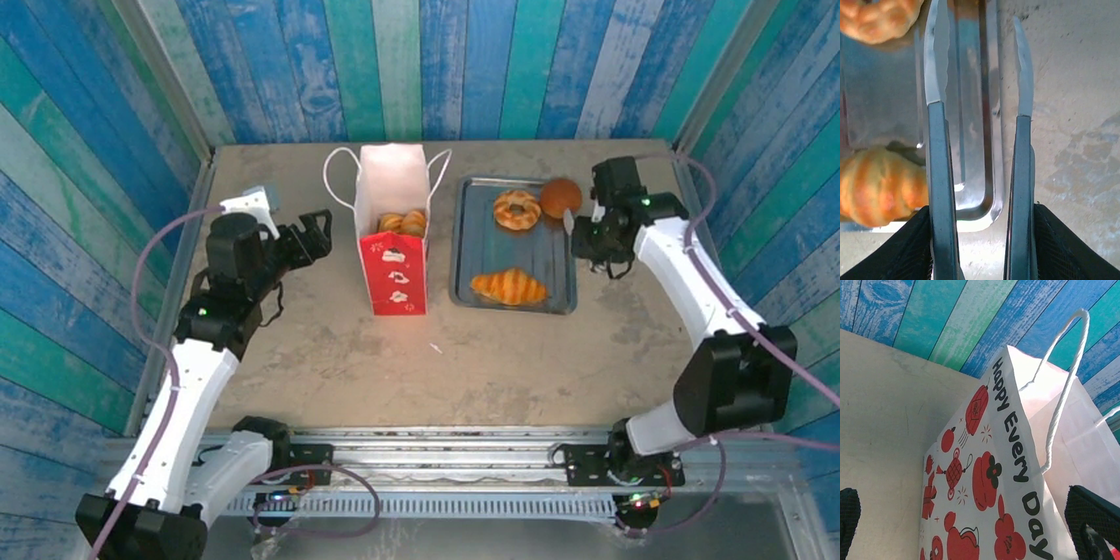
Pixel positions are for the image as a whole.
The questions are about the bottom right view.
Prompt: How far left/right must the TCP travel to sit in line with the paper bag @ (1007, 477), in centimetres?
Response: That's 3.7 cm to the right.

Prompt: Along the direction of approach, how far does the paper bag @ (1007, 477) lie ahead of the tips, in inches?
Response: Looks like 3.0 in.

